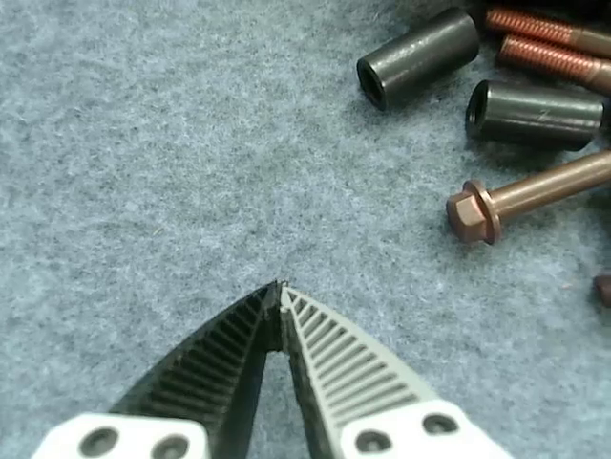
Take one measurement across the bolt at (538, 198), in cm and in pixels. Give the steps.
Real size ≈ 4.2 cm
Edges: (449, 219), (593, 186)
Size in the image = √((593 - 449)² + (219 - 186)²) = 148 px
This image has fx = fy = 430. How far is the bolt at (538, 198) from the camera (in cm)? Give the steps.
Distance from the camera = focal length · real size / size in the image = 430 · 4.2 / 148 = 12.2 cm
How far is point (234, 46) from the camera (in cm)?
14.7
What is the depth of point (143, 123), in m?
0.14
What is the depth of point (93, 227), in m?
0.14
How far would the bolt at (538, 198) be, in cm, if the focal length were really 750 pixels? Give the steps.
Distance from the camera = focal length · real size / size in the image = 750 · 4.2 / 148 = 21.3 cm
